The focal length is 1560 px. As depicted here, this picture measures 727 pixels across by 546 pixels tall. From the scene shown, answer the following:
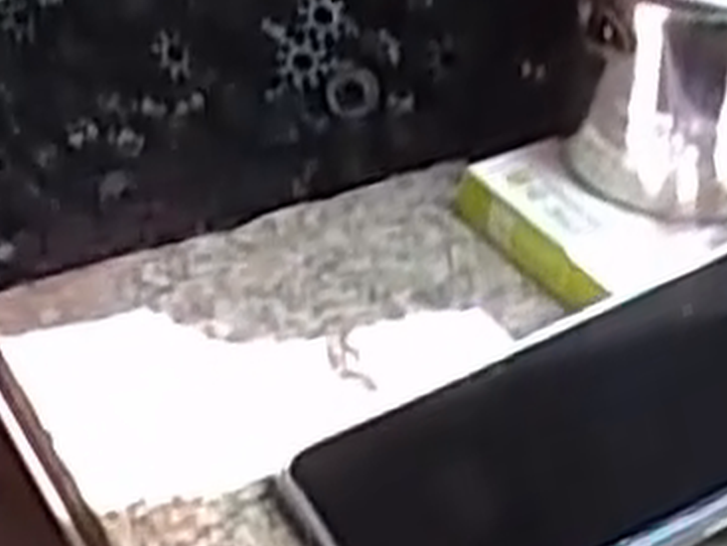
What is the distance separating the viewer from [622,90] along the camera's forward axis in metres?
0.49

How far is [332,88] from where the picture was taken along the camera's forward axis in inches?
22.20

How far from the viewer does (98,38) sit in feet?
1.83

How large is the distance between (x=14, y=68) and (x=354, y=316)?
171 millimetres

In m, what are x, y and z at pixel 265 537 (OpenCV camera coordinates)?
(-0.025, 0.068, 0.404)

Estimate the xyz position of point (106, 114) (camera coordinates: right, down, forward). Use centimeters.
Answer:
(-9.2, -5.7, 54.9)

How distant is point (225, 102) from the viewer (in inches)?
22.54

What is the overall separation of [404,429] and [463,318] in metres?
0.07

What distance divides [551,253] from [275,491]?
12.5cm

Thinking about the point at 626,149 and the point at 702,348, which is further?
the point at 626,149

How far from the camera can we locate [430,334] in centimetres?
47.6

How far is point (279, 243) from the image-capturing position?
0.51m

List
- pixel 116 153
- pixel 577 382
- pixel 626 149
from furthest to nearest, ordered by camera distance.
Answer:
pixel 116 153
pixel 626 149
pixel 577 382

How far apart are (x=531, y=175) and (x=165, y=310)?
126 millimetres

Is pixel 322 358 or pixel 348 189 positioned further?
pixel 348 189

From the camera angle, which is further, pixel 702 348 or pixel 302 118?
pixel 302 118

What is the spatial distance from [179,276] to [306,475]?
0.310 feet

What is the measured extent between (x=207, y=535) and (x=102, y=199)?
171mm

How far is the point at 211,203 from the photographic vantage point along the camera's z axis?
0.53 m

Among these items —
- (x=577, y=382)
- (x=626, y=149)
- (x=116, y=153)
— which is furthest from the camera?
(x=116, y=153)

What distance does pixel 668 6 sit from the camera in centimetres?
45.8

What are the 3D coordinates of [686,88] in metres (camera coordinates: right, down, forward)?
(0.096, -0.055, 0.473)

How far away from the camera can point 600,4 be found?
467 mm
